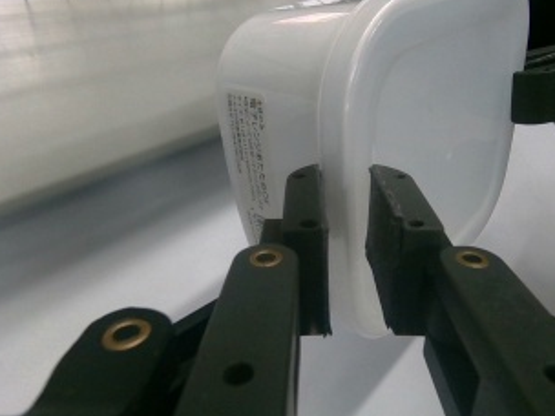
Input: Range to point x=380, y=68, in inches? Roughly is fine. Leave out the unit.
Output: 4
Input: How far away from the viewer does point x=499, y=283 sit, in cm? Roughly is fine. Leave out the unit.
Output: 7
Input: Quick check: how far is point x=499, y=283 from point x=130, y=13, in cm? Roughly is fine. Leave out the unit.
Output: 32
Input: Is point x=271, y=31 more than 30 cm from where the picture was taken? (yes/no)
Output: no
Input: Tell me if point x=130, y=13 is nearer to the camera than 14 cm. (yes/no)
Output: no
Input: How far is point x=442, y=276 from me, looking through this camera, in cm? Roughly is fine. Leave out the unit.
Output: 7
